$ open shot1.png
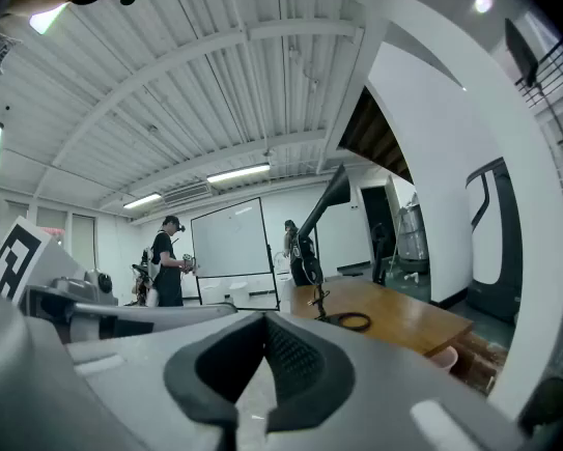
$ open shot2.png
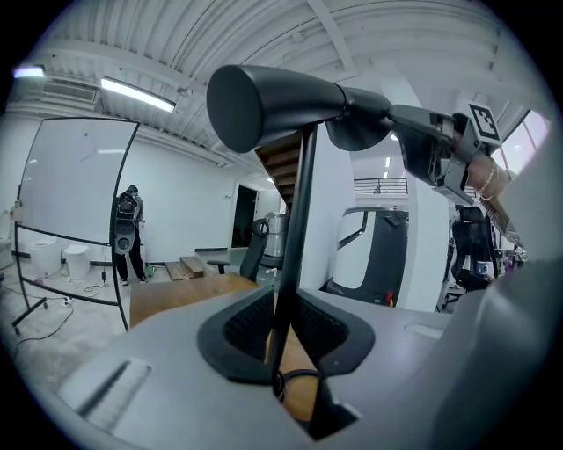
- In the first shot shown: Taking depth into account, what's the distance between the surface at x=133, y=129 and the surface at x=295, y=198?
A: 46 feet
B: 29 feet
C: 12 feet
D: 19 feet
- C: 12 feet
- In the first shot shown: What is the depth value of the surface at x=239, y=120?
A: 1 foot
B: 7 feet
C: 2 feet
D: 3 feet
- B: 7 feet
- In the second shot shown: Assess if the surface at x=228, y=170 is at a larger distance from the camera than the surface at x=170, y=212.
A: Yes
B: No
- A: Yes
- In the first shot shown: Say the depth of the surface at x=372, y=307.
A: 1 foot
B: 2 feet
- B: 2 feet
